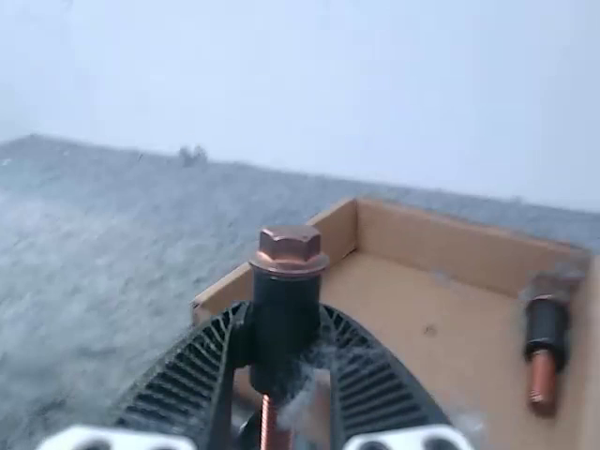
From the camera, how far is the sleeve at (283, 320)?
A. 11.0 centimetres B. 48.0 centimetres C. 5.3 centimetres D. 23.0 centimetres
A
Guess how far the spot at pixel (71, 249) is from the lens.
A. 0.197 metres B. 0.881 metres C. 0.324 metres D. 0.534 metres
C
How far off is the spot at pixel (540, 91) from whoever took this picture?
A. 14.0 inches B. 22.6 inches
A
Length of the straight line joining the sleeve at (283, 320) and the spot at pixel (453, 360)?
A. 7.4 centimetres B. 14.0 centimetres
B
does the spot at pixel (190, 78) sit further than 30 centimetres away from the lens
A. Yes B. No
A
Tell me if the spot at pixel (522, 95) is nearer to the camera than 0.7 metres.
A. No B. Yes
B
